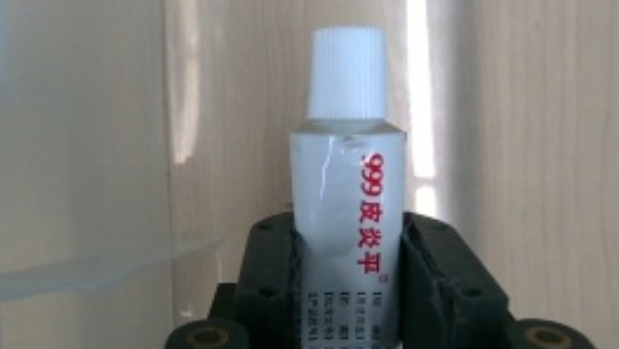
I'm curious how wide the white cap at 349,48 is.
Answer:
approx. 1.4 centimeters
